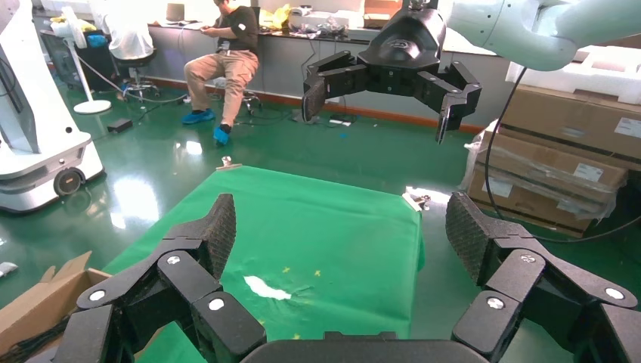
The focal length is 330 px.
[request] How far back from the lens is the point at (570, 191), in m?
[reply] 1.73 m
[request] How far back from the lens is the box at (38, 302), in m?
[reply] 0.53 m
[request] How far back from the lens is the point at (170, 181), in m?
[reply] 2.28 m
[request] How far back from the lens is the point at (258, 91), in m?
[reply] 3.61 m
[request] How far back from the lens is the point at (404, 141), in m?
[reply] 2.90 m
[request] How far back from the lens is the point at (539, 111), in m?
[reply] 1.66 m
